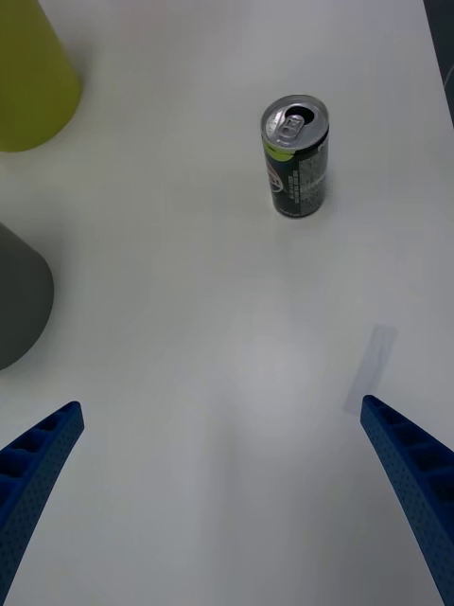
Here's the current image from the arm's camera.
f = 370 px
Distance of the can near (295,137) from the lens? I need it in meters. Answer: Approx. 0.281 meters.
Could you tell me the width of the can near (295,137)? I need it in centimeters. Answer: Approx. 4.9 centimeters.
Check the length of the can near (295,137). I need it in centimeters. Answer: Approx. 10.9 centimeters.
